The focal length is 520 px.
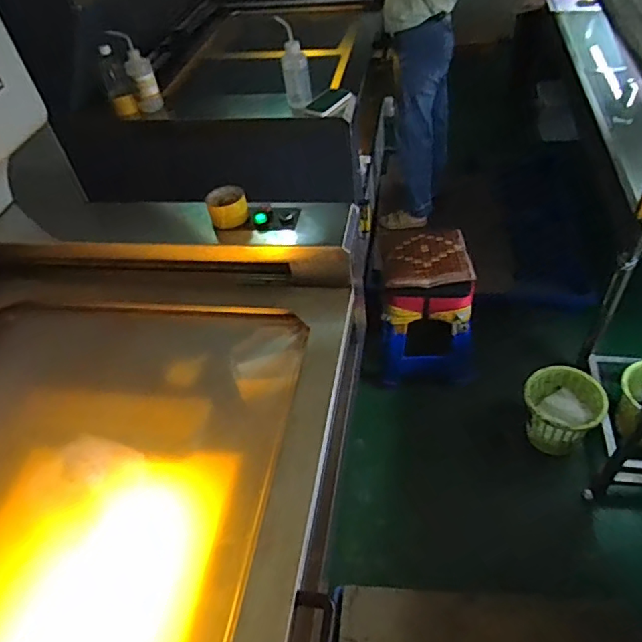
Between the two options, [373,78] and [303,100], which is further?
[373,78]

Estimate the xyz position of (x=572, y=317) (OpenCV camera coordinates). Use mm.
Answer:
(1050, -12, 2116)

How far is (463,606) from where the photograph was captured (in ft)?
4.785

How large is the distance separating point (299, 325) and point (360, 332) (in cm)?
27.3

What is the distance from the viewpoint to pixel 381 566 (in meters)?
1.653

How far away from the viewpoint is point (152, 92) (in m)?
1.660

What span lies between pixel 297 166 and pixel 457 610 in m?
1.434

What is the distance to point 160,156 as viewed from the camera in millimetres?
1822

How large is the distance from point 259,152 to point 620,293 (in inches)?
52.15

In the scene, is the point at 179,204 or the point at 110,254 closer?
the point at 110,254

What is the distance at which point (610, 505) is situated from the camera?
1.661 meters

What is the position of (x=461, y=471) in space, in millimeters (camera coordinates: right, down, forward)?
(509, 547, 1851)

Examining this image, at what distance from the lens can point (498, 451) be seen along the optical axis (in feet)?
6.126

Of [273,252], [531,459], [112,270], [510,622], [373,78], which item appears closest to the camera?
[273,252]

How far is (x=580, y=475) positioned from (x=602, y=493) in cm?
8.6

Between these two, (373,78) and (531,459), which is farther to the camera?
(373,78)

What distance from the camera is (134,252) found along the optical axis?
4.096 ft

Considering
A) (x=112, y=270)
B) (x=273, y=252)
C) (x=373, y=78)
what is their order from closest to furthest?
(x=273, y=252) → (x=112, y=270) → (x=373, y=78)

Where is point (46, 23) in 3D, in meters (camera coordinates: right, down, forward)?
(-0.770, -0.836, 1.532)

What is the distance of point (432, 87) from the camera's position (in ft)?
7.525

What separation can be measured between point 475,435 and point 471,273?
0.605m

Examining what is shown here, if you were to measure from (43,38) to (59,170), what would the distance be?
41.2 cm

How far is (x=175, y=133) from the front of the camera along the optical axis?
1.757 m
